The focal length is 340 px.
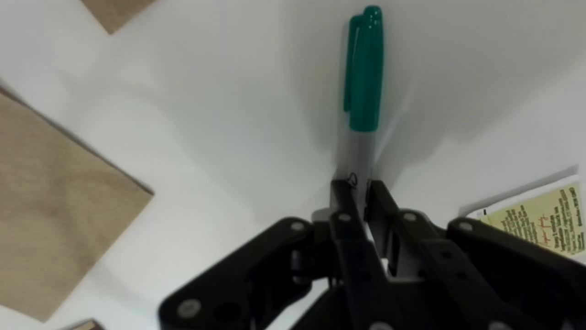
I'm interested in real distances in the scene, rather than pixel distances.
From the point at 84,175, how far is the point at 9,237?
51mm

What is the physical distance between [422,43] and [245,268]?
0.115 metres

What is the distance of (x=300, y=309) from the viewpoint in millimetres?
193

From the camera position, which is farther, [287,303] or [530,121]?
[530,121]

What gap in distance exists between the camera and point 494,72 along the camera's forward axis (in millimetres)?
148

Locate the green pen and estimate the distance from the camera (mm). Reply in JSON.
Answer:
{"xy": [366, 82], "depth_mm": 139}

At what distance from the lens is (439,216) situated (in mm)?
176

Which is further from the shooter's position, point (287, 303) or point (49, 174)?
point (49, 174)

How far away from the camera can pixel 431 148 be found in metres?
0.161

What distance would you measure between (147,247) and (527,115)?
195mm

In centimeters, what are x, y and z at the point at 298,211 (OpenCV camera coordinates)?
(0.1, 2.3, 16.9)

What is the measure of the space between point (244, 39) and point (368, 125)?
0.063 metres

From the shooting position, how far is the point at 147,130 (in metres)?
0.148

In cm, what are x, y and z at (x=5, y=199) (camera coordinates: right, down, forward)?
(-13.1, 1.5, 15.2)

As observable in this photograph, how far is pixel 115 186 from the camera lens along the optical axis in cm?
15.5

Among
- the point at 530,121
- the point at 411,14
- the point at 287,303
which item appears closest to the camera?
the point at 287,303

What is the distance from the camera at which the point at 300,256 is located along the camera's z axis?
11.7 cm

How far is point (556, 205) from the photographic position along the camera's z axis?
0.176m
